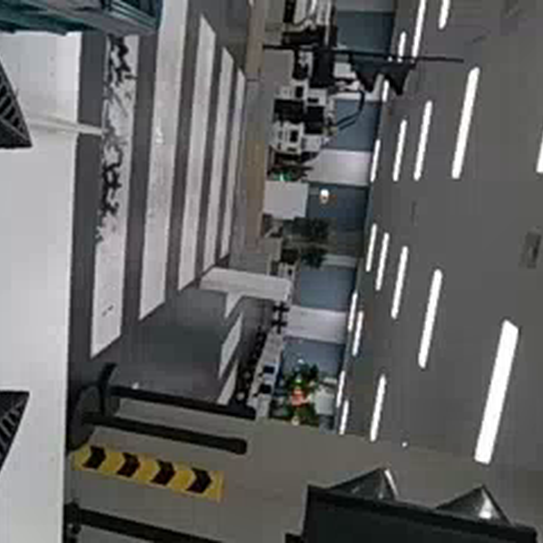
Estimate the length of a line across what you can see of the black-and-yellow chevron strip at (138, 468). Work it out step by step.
Real span ~ 78.2 cm
Edge pixels: (76, 454), (223, 488)
Apparent span = sqrt((223 - 76)**2 + (488 - 454)**2) = 151 px
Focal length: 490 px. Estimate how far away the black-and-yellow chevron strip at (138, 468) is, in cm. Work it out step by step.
Distance from the camera = focal length * real span / apparent span = 490 * 78.2 / 151 = 253.8 cm
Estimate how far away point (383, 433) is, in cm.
795.0
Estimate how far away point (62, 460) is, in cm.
73.0
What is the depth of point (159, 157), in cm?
329.4
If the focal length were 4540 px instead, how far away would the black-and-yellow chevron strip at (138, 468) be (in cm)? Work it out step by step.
Distance from the camera = focal length * real span / apparent span = 4540 * 78.2 / 151 = 2351.2 cm
